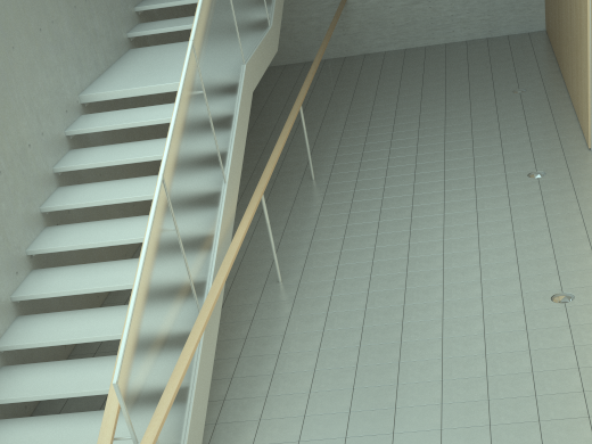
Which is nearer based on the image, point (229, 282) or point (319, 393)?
point (319, 393)

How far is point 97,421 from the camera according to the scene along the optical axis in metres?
6.52

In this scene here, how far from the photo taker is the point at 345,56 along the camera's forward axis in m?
16.9

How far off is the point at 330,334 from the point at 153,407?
8.14 ft

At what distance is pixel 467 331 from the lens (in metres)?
7.48

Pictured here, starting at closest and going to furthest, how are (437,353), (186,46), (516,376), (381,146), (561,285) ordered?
(516,376) < (437,353) < (561,285) < (186,46) < (381,146)

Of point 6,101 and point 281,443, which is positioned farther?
point 6,101

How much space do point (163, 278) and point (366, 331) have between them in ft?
7.01

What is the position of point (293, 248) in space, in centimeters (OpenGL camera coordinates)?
(-3, -26, -968)

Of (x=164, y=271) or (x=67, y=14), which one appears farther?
(x=67, y=14)

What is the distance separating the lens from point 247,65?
9354 millimetres

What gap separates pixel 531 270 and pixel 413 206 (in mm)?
2097

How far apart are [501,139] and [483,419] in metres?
5.93

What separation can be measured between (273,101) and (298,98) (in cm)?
373

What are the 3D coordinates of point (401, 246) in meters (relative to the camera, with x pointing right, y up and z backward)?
(0.98, -0.22, -9.27)

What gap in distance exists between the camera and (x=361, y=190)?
10.9 metres

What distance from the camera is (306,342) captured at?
307 inches

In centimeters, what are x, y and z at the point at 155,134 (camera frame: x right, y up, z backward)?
(-153, 88, -1160)

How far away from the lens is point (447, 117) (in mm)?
12829

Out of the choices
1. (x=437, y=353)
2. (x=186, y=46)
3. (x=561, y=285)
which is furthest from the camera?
(x=186, y=46)

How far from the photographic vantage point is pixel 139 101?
11.3 metres

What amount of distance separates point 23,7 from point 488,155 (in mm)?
5019

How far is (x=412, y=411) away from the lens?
6538 millimetres
